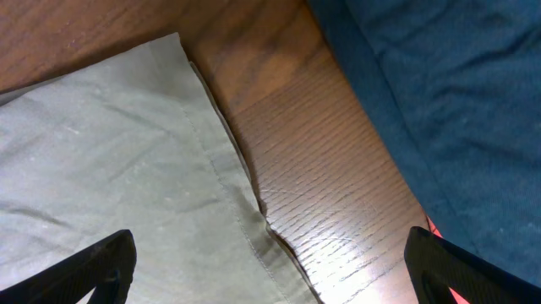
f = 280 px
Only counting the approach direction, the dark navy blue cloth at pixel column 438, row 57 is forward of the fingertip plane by 0.097m.
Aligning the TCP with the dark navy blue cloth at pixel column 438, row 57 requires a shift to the right.
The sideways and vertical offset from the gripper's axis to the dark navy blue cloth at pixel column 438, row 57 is 0.100m right and 0.055m up.
